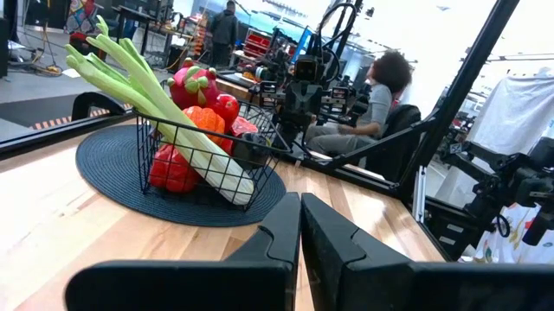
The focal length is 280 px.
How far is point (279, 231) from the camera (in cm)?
7.2
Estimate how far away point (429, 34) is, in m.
4.681
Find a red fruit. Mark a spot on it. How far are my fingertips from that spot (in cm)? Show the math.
Where the fingertips would meet: pixel (304, 206), depth ≈ 11.0 cm
Red fruit: pixel (226, 107), depth ≈ 48.0 cm
Forward = object depth - fingertip depth = 48.0 - 11.0 = 37.0 cm
Right of the fingertips ≈ -10.0 cm
Down from the fingertips ≈ -10.5 cm
Distance = √(forward² + right² + down²) = √(37.0² + (-10.0)² + (-10.5)²) = 39.7 cm
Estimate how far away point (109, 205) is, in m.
0.363
